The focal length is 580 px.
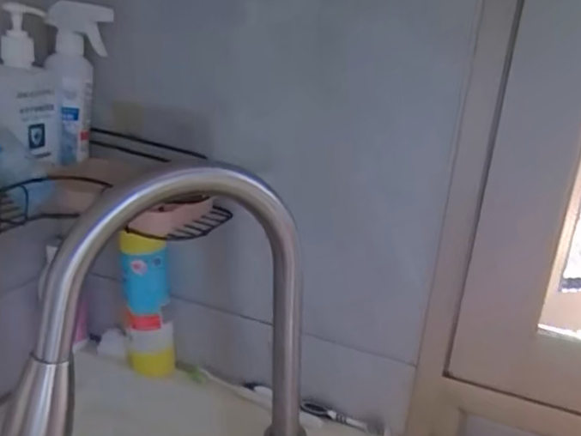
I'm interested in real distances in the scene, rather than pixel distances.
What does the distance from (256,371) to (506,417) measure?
0.304m

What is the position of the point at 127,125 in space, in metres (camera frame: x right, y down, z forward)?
(-0.206, -0.116, 0.727)

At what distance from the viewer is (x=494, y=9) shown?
1.759 feet

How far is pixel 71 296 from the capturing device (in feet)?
1.371

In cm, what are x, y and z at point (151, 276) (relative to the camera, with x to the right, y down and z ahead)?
(-17.3, 7.3, 71.6)

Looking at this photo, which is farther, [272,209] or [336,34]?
[336,34]

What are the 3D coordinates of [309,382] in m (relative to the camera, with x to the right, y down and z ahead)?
(0.023, 0.200, 0.704)

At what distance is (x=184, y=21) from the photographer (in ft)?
2.194

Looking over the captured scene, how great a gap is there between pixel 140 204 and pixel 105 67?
32.3cm

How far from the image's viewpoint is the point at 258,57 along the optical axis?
70.2cm

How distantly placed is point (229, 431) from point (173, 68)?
0.459m

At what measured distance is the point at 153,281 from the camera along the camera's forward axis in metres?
0.720

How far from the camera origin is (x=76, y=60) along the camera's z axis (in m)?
0.659

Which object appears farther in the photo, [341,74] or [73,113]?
[341,74]

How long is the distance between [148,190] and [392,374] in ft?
1.273

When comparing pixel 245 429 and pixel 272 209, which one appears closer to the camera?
pixel 272 209

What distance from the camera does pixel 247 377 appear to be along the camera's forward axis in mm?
759

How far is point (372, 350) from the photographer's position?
2.190ft

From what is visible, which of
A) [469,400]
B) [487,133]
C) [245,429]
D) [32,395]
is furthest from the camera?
[245,429]

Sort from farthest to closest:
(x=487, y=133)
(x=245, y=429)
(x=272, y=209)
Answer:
(x=245, y=429) → (x=487, y=133) → (x=272, y=209)

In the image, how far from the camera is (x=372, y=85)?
30.86 inches

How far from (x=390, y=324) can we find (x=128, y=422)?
36.1 cm

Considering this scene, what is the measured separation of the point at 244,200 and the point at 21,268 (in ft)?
1.315
